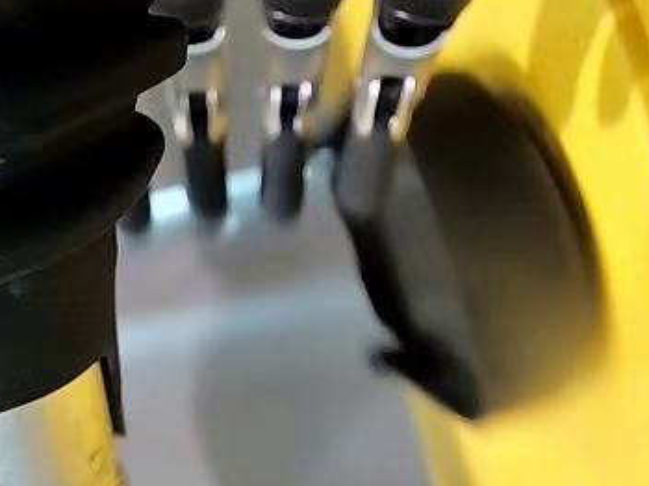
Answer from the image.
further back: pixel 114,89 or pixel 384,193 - Pixel 384,193.
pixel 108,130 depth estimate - 6.5 cm.
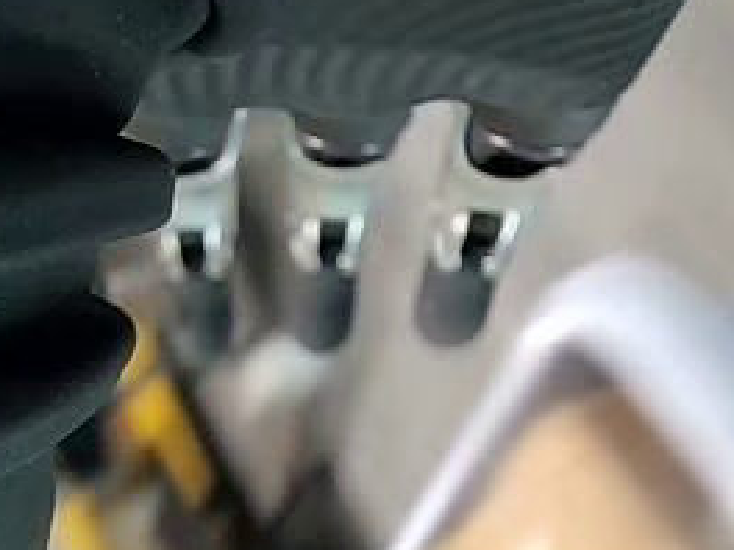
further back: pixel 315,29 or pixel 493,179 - Pixel 493,179.
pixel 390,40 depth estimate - 9.0 cm.
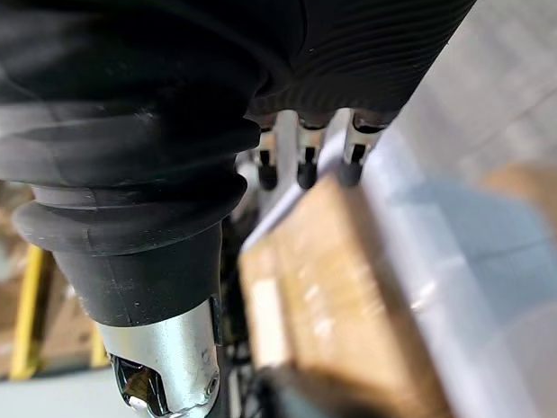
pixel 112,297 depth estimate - 6.2 cm.
